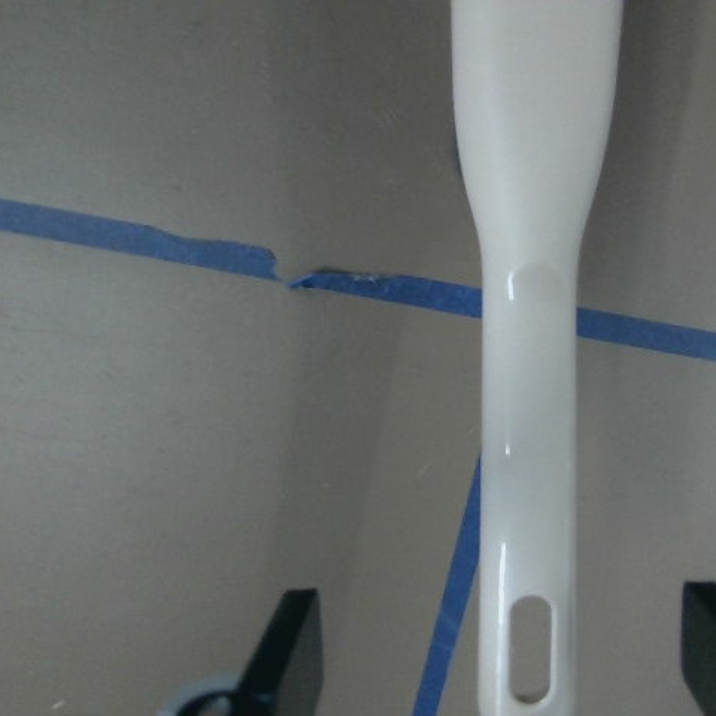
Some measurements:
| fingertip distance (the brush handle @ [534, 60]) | 5 inches |
